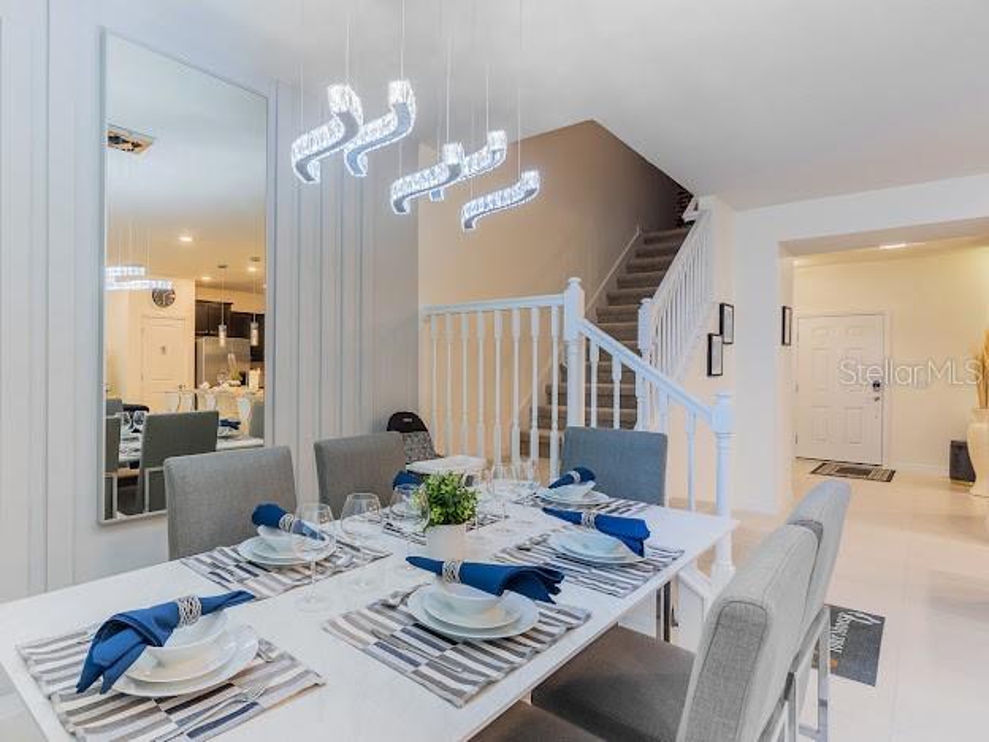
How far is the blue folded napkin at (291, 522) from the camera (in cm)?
145.7
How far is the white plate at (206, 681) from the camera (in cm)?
85.1
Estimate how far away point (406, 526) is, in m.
1.704
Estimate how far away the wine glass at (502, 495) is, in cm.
183.8
